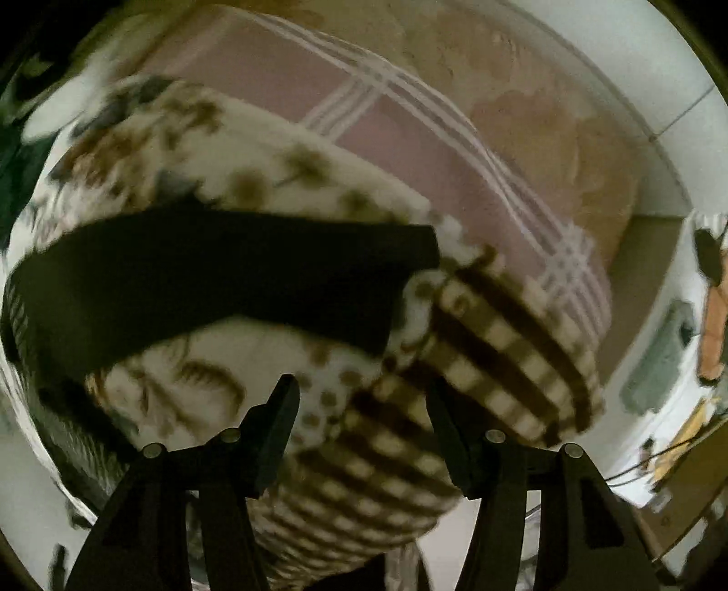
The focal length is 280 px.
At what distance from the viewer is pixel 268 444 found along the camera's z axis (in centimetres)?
7.6

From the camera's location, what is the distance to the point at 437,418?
94 mm

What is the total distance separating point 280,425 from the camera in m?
0.088

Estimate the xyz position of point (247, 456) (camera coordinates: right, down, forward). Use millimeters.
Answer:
(-33, 43, 68)

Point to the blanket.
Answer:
(282,181)

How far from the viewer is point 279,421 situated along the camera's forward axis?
0.088 metres

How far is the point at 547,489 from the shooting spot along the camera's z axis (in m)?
0.056

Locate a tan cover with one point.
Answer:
(546, 136)

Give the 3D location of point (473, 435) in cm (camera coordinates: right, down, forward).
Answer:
(3.5, 4.0, 7.6)

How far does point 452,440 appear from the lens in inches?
3.14

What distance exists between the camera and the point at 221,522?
4.3cm

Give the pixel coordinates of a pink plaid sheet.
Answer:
[410, 150]

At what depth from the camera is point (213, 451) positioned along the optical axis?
0.067 meters
